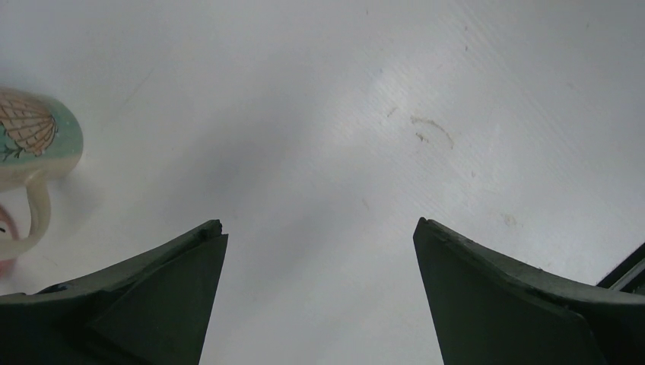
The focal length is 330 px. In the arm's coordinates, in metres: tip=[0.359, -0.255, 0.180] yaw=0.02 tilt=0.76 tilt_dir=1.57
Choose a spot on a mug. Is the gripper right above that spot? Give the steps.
Mug: pixel (41, 138)
Where the gripper would land: (324, 184)
Gap right in the image ≈ -0.210 m
Gap up in the image ≈ 0.040 m
Image right, in the arm's axes = (cos(yaw), sin(yaw)) = (cos(0.02), sin(0.02)) = (1.000, 0.020)
Image up, in the arm's axes = (-sin(yaw), cos(yaw)) = (-0.020, 1.000)
Move = gap right × image right + gap up × image up = -0.210 × (1.000, 0.020) + 0.040 × (-0.020, 1.000) = (-0.211, 0.036) m
Target = tip + move = (0.359, -0.255) + (-0.211, 0.036) = (0.148, -0.219) m
Distance to move = √((-0.211)² + 0.036²) = 0.214 m
Lined up (within 0.02 m)? 0.214 ≥ 0.02, so no
